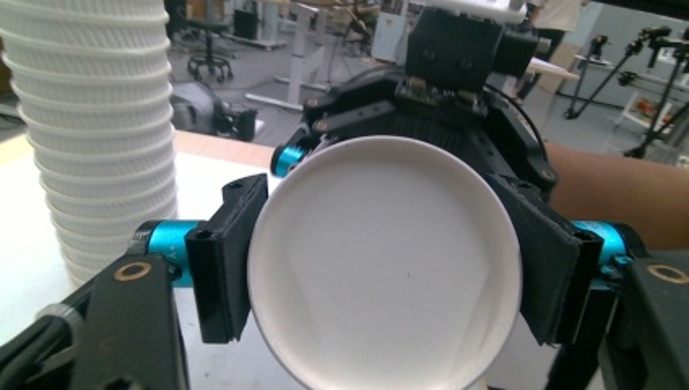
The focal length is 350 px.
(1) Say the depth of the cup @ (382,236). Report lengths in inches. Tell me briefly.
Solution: From where the picture was taken, the cup @ (382,236) is about 3.2 inches away.
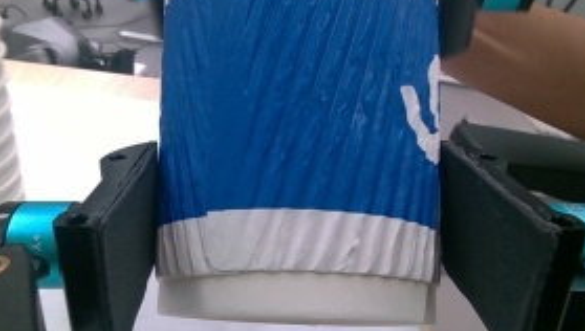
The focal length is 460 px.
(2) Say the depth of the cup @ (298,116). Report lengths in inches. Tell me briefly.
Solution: From where the picture was taken, the cup @ (298,116) is about 3.2 inches away.
